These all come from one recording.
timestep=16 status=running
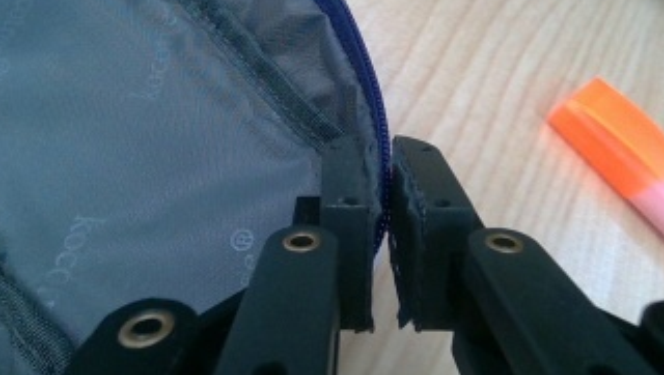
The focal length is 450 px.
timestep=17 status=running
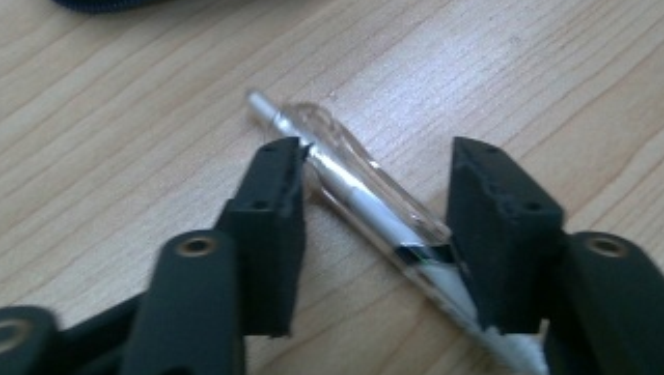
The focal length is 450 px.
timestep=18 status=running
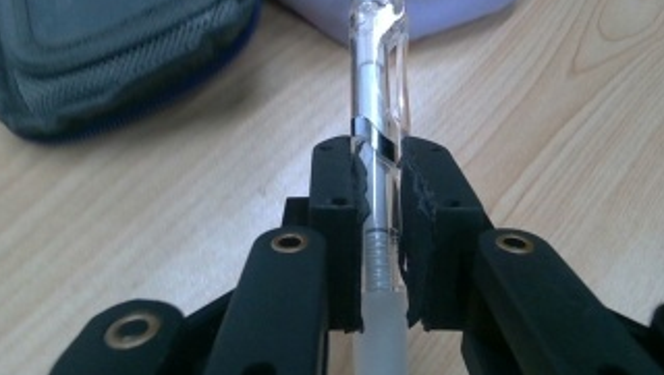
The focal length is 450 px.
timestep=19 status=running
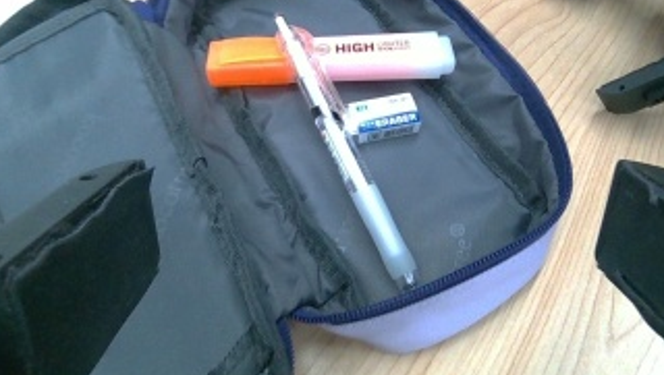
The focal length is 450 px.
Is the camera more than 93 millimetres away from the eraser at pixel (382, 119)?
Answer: yes
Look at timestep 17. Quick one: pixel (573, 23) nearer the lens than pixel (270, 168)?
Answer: no
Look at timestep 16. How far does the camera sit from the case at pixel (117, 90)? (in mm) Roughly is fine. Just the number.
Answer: 133
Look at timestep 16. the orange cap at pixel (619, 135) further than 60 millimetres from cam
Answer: yes
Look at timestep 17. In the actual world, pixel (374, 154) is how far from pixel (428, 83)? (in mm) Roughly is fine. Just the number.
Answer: 26
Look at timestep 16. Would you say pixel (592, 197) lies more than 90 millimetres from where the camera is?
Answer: yes
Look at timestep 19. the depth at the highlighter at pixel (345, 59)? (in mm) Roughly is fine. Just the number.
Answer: 216
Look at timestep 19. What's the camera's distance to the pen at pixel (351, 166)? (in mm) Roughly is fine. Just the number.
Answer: 189
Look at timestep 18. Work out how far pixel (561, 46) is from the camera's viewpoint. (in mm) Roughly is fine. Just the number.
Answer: 193
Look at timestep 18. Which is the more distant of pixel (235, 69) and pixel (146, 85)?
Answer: pixel (235, 69)
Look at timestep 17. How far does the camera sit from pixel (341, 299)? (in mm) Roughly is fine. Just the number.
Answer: 105
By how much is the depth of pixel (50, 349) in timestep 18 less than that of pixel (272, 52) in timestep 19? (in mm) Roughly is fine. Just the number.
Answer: 82
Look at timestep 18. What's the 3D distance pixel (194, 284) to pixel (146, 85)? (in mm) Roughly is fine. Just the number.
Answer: 66
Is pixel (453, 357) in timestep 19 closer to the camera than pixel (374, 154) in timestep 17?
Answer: no
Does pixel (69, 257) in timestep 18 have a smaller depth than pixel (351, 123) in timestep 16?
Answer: no
